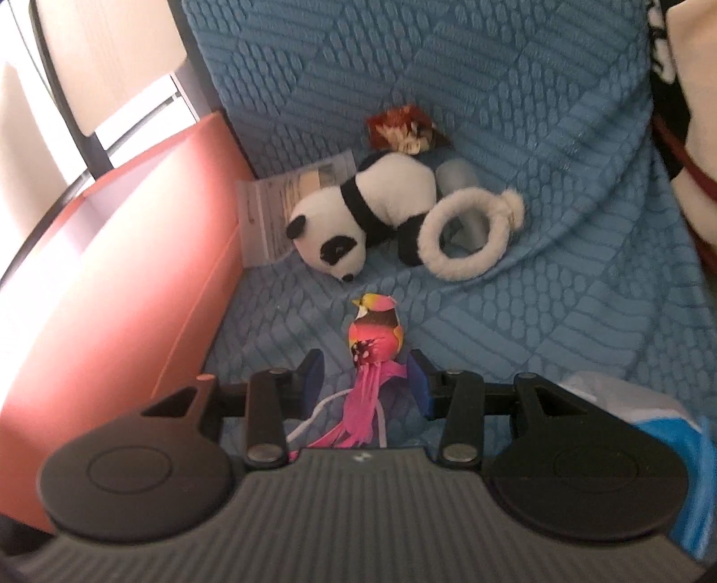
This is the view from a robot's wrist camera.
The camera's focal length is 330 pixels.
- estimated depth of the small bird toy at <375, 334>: 15.1 cm
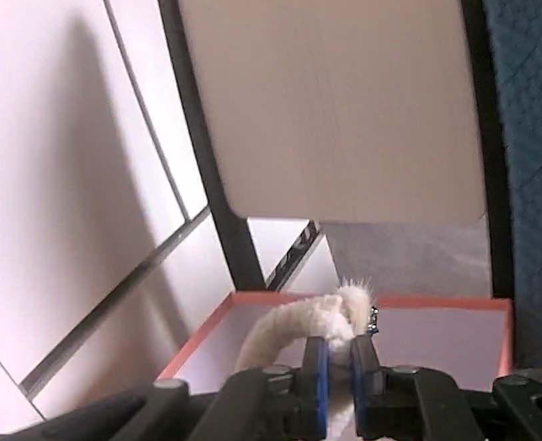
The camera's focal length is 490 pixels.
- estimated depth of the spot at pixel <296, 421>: 9.2 cm
